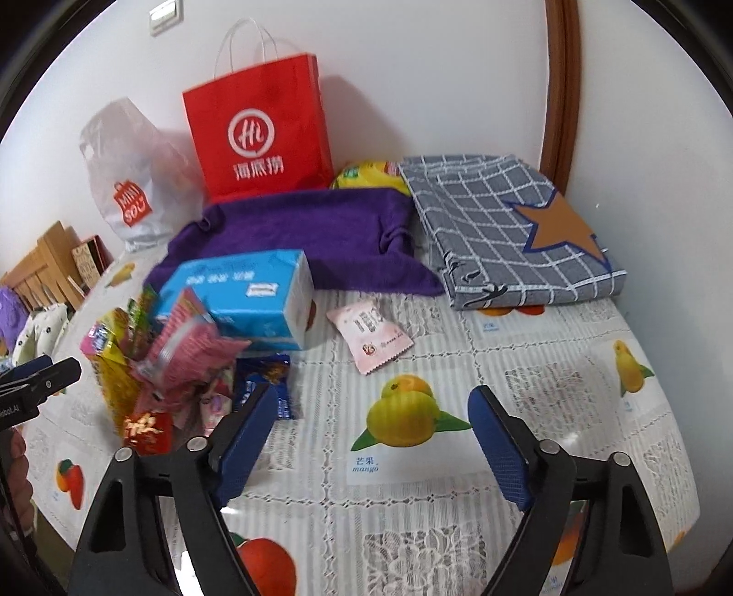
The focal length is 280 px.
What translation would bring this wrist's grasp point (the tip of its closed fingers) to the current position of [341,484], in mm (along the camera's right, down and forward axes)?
(-21, 78, 32)

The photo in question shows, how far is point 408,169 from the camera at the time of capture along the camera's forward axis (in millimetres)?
395

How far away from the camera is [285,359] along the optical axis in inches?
8.95

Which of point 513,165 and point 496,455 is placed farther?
point 513,165

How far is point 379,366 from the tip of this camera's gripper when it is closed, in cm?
10.2

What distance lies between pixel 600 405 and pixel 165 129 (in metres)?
0.847

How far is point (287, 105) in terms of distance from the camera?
32.5 cm

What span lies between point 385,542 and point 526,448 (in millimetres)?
129

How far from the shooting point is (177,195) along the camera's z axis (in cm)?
39.7

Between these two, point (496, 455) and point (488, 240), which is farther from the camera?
point (488, 240)

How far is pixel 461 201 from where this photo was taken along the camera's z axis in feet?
1.255

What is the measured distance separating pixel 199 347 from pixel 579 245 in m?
0.426

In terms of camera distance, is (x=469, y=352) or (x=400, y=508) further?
(x=469, y=352)

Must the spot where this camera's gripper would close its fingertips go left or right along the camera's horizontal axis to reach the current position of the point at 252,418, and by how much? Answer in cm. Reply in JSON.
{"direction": "left", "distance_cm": 4.0}

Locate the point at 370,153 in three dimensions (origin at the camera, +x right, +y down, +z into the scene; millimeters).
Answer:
(-2, -312, 497)

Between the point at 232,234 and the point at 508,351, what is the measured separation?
1.394ft

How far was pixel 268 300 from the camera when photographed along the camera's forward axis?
0.212 metres

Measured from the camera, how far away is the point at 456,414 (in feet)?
0.641

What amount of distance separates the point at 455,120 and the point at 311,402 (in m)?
0.546

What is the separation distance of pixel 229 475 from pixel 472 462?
0.162m

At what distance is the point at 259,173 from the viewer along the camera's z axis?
408 millimetres

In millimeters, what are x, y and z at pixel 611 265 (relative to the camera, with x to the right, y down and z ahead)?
(305, -59, 260)

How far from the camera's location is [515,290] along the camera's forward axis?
0.247m

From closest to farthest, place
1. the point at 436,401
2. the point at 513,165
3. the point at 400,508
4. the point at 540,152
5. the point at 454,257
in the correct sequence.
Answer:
the point at 400,508 < the point at 436,401 < the point at 454,257 < the point at 513,165 < the point at 540,152

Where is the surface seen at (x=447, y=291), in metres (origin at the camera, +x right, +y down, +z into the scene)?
(0.077, -0.021, 0.281)

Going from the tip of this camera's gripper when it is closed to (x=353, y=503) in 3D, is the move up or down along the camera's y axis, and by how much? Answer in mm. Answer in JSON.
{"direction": "down", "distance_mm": 87}

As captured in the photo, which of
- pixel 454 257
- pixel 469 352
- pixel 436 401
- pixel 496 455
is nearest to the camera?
pixel 496 455
